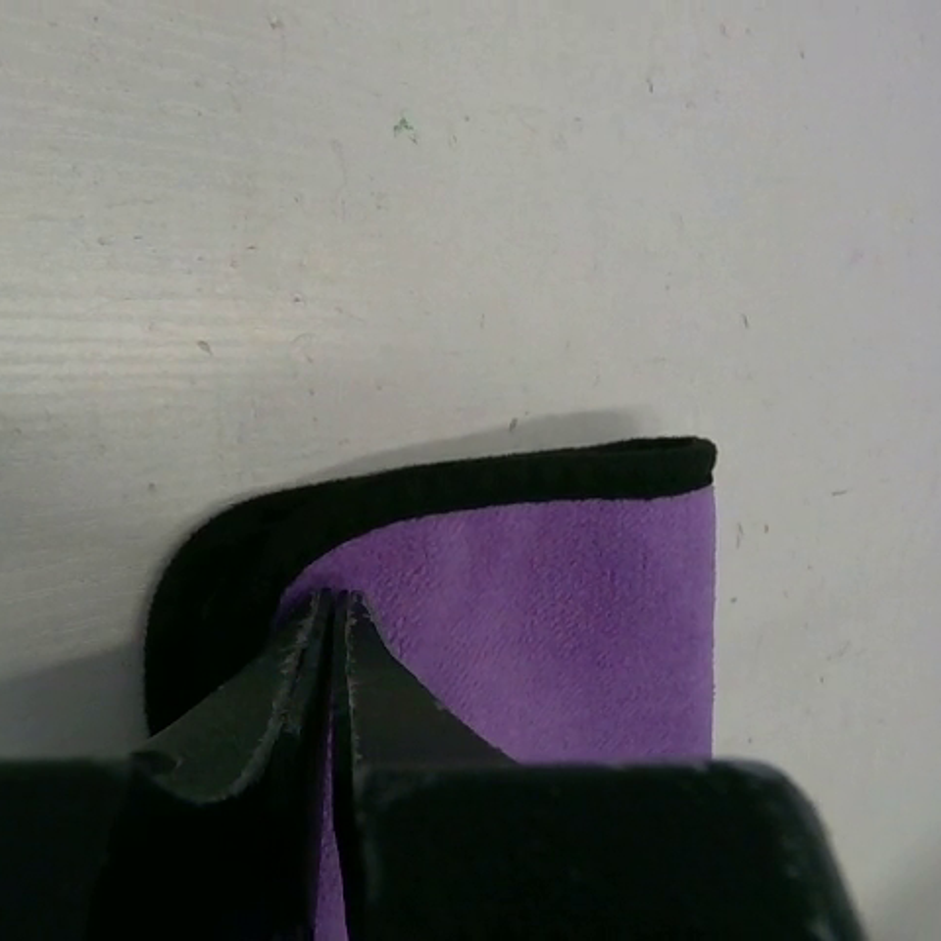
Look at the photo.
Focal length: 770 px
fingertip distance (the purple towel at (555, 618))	2.4 in
